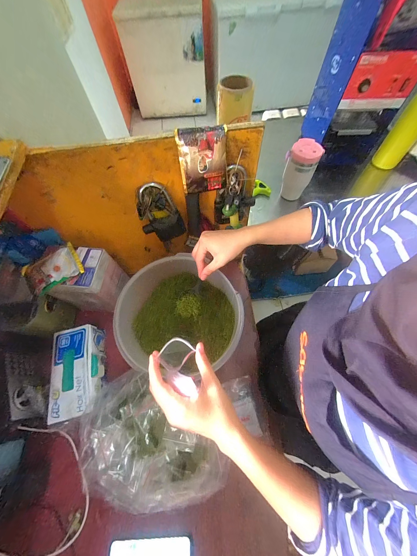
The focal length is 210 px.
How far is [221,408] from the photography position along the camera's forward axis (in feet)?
0.839

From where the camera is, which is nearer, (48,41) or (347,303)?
(347,303)

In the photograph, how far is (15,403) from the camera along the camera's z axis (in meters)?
0.450

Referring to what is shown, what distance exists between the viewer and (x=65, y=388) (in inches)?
19.28

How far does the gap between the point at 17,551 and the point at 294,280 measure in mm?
1404

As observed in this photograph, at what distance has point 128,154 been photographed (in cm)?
36.3

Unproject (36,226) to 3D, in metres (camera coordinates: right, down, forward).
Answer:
(-0.396, -0.119, 0.483)

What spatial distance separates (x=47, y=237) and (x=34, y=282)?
120 millimetres

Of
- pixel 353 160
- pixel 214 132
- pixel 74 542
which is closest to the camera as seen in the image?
pixel 214 132

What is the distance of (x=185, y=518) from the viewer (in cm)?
45.3

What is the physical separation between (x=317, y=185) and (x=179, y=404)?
39.30 inches

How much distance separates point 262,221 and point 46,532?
942mm

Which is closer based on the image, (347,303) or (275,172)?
(347,303)

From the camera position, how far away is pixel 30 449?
1.574 ft

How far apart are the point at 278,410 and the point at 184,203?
1.802 feet

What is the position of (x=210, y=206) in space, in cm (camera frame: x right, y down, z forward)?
(0.5, -17.0, 49.3)

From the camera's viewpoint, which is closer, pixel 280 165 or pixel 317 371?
pixel 317 371

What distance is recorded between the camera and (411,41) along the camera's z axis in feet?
1.656

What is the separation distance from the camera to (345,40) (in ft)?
2.123

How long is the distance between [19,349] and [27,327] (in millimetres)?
54

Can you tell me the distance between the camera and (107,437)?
0.440 m

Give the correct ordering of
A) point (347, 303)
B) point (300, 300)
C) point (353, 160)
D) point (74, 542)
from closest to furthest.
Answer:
point (347, 303) < point (74, 542) < point (353, 160) < point (300, 300)

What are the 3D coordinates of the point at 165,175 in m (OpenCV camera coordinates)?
(-0.084, -0.200, 0.409)
